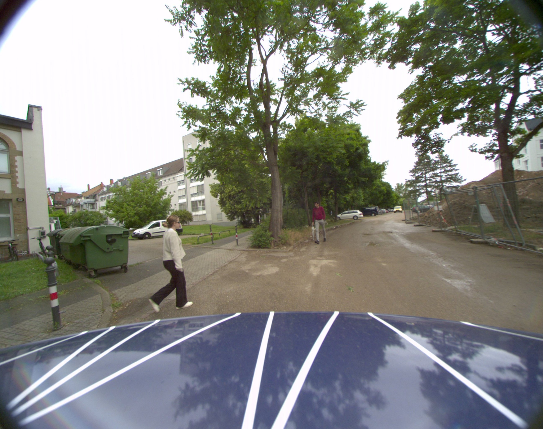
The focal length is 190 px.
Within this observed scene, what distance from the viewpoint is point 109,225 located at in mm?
62292

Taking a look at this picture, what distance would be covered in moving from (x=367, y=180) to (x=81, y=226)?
262 ft

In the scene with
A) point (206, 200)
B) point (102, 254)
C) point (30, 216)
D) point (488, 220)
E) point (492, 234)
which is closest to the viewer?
point (102, 254)

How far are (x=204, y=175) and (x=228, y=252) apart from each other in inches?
152

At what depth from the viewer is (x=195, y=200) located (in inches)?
1587

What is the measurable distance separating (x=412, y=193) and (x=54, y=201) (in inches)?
3072

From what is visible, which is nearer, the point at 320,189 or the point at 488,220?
the point at 488,220

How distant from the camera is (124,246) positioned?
570 centimetres

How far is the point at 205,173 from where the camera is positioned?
915 centimetres

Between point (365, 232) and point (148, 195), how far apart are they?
26.9 m

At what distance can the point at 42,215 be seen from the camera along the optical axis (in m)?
11.3

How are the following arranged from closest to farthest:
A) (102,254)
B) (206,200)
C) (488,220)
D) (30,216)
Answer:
(102,254) → (488,220) → (30,216) → (206,200)

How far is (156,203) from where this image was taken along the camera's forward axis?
26.5 m

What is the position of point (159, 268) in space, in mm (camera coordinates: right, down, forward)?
(-1814, 831, 3073)

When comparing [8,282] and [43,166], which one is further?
[43,166]

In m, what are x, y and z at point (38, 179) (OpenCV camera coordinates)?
(-13.73, -2.17, 11.18)

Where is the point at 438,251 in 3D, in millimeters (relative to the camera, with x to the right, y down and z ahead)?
(5624, 1185, 6459)

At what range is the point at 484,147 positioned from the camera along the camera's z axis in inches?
412

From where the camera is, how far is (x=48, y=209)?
11440 mm

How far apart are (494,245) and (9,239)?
73.6ft

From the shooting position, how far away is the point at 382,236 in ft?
34.0

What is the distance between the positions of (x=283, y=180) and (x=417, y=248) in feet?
24.4
